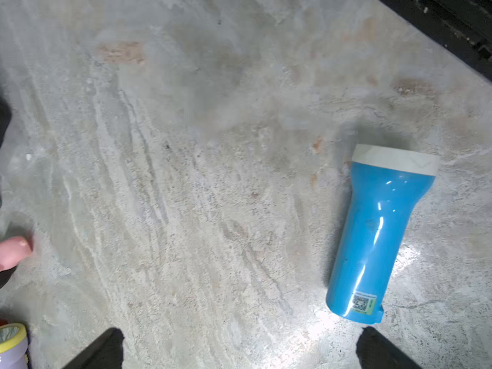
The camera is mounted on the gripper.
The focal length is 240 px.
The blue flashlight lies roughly 125 millimetres from the fingertips.
